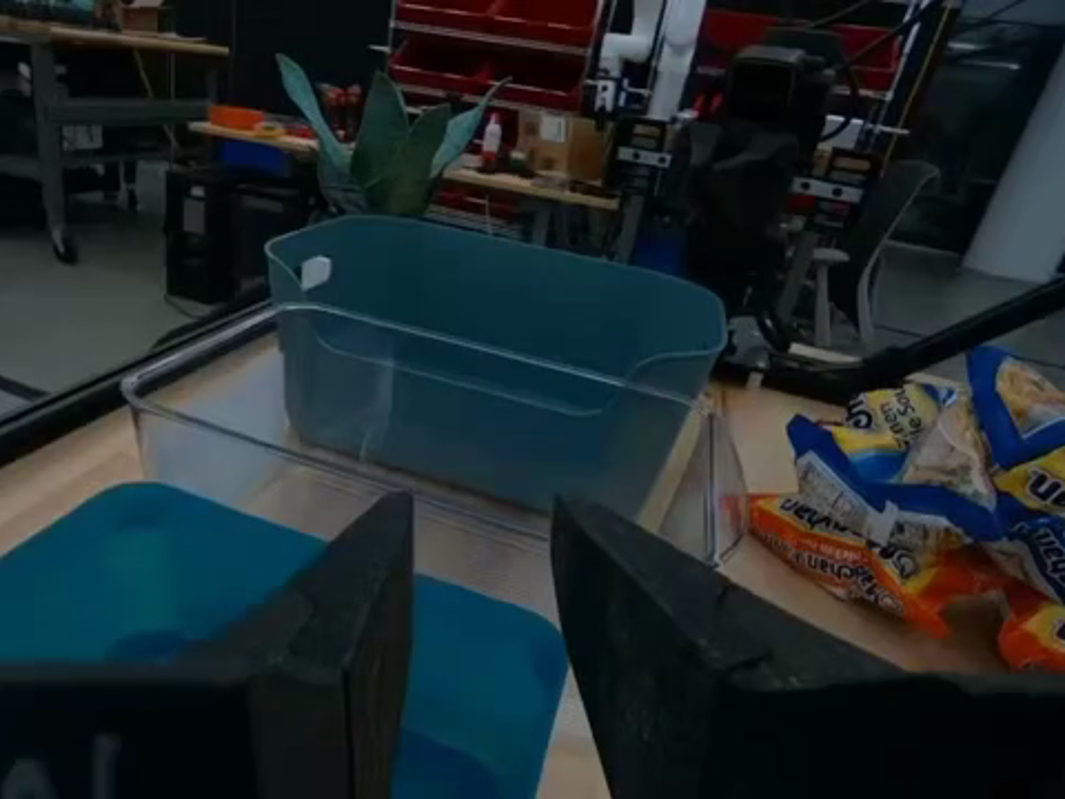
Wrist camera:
**How wide must the gripper open to fit around the teal bin at (500, 362) in centimeters? Round it.**
That'd be about 23 centimeters.

**Report the depth value at the red Maruchan packet at (895, 578). Report lengths in centimeters. Round it.**
Depth: 36 centimeters.

**Length of the straight line joining the teal bin at (500, 362) and the red Maruchan packet at (895, 578) in centimeters? Round it.**
roughly 23 centimeters

